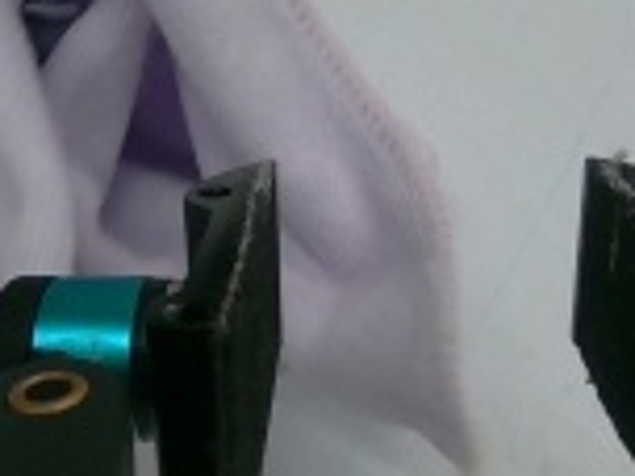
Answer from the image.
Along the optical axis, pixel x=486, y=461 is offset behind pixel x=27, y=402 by 134 mm.
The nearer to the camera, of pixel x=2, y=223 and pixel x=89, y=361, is pixel x=89, y=361.
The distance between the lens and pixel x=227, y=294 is 72 mm.
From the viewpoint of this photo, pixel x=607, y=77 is 276 mm away.
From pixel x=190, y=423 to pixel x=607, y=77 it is 237 mm.
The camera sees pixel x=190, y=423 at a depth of 70 mm.
